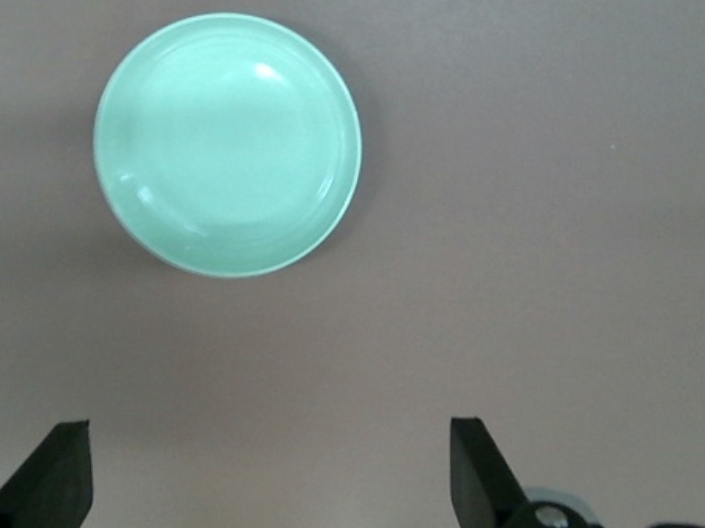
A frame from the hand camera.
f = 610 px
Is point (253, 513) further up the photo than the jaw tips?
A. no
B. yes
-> A
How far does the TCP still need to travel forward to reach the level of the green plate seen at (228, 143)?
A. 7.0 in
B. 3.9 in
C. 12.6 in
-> C
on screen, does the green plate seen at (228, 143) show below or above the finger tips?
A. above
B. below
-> A
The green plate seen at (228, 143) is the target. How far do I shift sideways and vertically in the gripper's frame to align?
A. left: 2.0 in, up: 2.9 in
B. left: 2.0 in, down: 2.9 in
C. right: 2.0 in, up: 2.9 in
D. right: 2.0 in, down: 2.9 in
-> A
